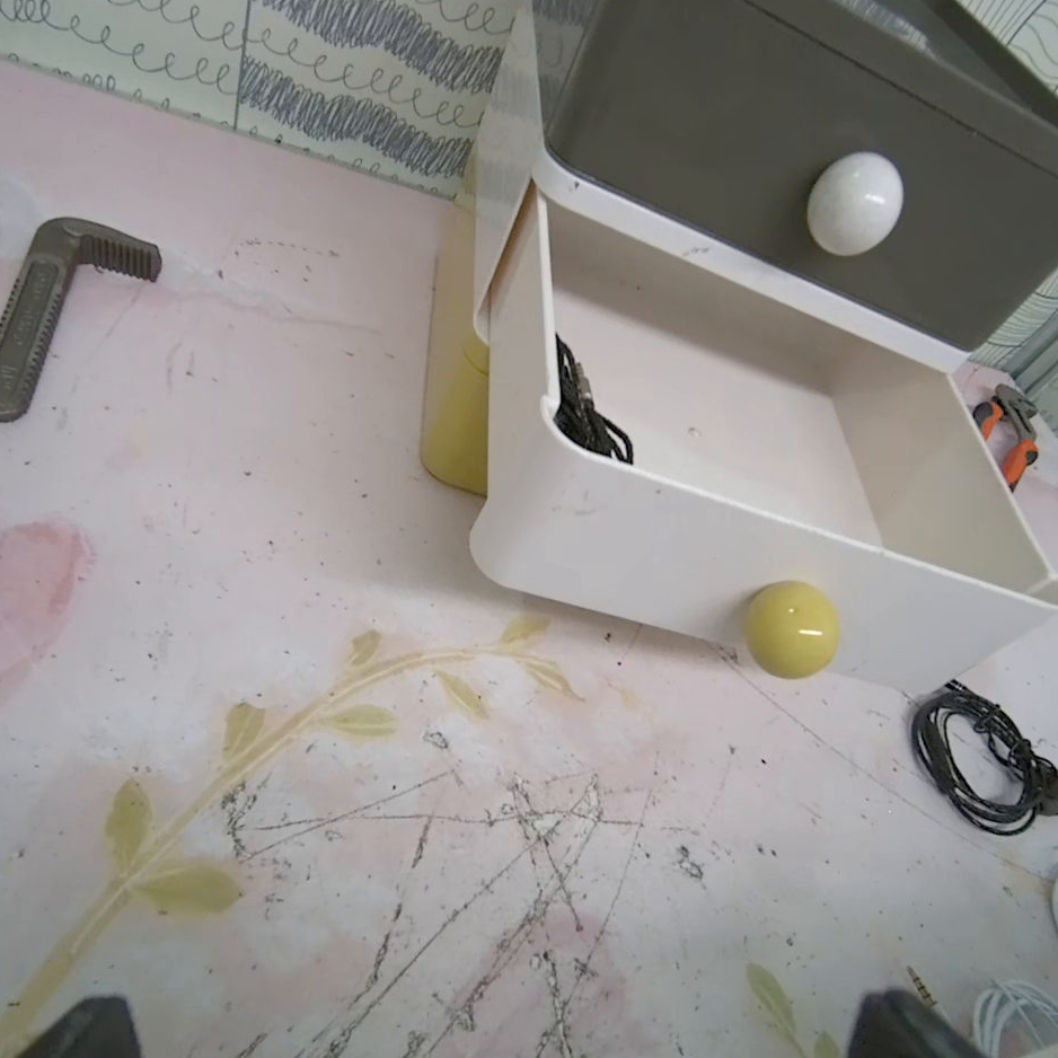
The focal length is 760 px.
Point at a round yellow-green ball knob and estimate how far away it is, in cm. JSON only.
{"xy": [791, 614], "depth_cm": 23.3}
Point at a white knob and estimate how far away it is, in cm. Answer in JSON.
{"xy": [858, 186], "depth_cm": 24.4}
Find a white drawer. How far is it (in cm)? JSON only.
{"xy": [813, 468], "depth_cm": 34.7}
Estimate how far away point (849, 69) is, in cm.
23.4
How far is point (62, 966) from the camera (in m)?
0.208
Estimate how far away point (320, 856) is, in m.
0.251
